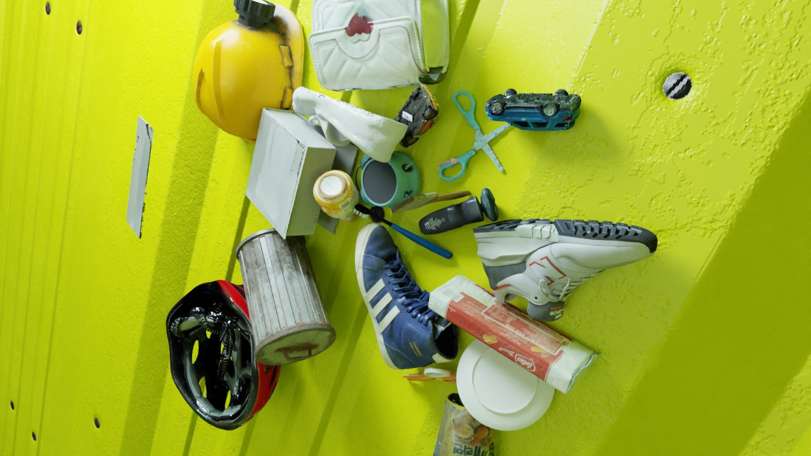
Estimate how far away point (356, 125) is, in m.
0.848
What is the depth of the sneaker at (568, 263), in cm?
73.4
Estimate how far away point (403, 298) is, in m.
0.818
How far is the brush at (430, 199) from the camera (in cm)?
78.3
